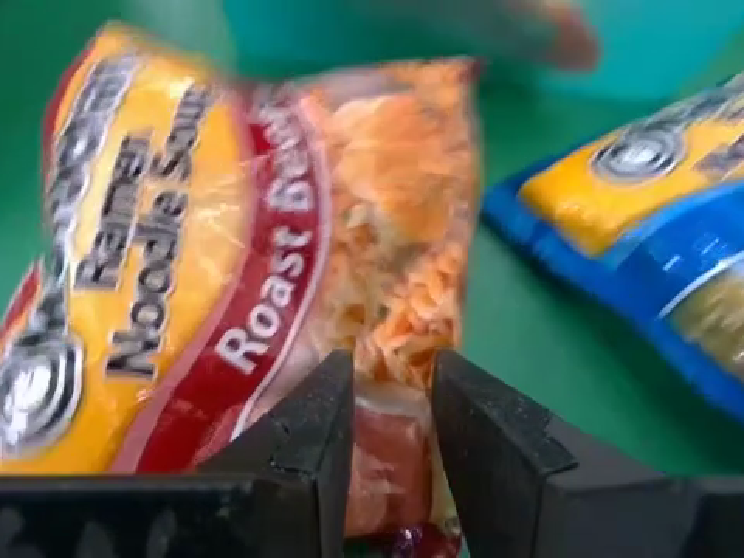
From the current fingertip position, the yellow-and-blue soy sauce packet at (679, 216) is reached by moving 2.8in right, 1.1in up and 1.0in forward.
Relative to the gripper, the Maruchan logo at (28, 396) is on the left.
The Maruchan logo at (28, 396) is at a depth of 3.6in.
